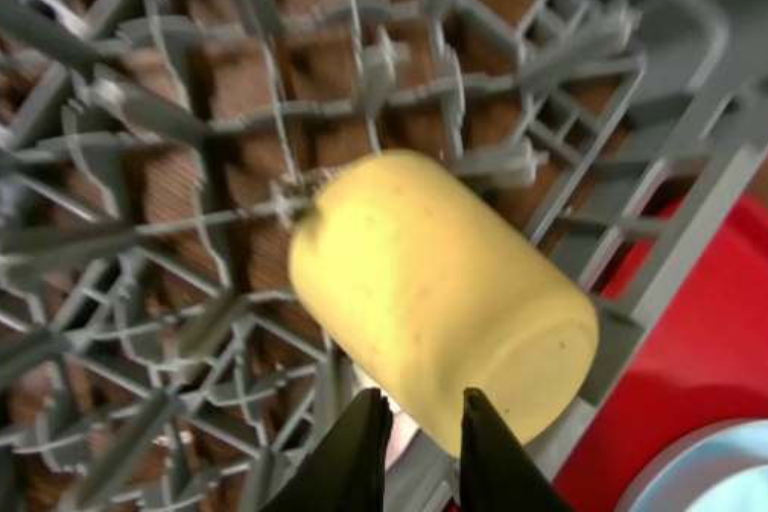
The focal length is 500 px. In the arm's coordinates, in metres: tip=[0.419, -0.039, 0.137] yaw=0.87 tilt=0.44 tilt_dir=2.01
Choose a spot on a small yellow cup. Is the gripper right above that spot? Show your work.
Small yellow cup: at (440, 300)
Going straight down, the gripper lands at: (393, 354)
Offset right in the picture: about 0.012 m
Offset up in the picture: about 0.015 m
Picture right, in the arm's axes = (cos(yaw), sin(yaw)) = (cos(0.87), sin(0.87)) = (0.645, 0.764)
Picture up, in the arm's axes = (-sin(yaw), cos(yaw)) = (-0.764, 0.645)
Move = offset right * picture right + offset up * picture up = 0.012 * (0.645, 0.764) + 0.015 * (-0.764, 0.645) = (-0.004, 0.019) m
Target = tip + move = (0.419, -0.039) + (-0.004, 0.019) = (0.415, -0.020) m
Length of the move = sqrt((-0.004)^2 + 0.019^2) = 0.019 m
Lined up (within 0.02 m)? 0.019 < 0.02, so yes
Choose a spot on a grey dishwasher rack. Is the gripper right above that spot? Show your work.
Grey dishwasher rack: at (697, 193)
Going straight down, the gripper lands at: (393, 354)
Offset right in the picture: about 0.101 m
Offset up in the picture: about 0.046 m
Picture right, in the arm's axes = (cos(yaw), sin(yaw)) = (cos(0.87), sin(0.87)) = (0.645, 0.764)
Picture up, in the arm's axes = (-sin(yaw), cos(yaw)) = (-0.764, 0.645)
Move = offset right * picture right + offset up * picture up = 0.101 * (0.645, 0.764) + 0.046 * (-0.764, 0.645) = (0.030, 0.107) m
Target = tip + move = (0.419, -0.039) + (0.030, 0.107) = (0.449, 0.068) m
Length of the move = sqrt(0.030^2 + 0.107^2) = 0.111 m
Lined up (within 0.02 m)? 0.111 >= 0.02, so no
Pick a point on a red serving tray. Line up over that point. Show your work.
Red serving tray: at (759, 362)
Going straight down, the gripper lands at: (393, 354)
Offset right in the picture: about 0.224 m
Offset up in the picture: about -0.045 m
Picture right, in the arm's axes = (cos(yaw), sin(yaw)) = (cos(0.87), sin(0.87)) = (0.645, 0.764)
Picture up, in the arm's axes = (-sin(yaw), cos(yaw)) = (-0.764, 0.645)
Move = offset right * picture right + offset up * picture up = 0.224 * (0.645, 0.764) + (-0.045) * (-0.764, 0.645) = (0.179, 0.142) m
Target = tip + move = (0.419, -0.039) + (0.179, 0.142) = (0.598, 0.103) m
Length of the move = sqrt(0.179^2 + 0.142^2) = 0.228 m
Lined up before moving (within 0.02 m)? 0.228 >= 0.02, so no
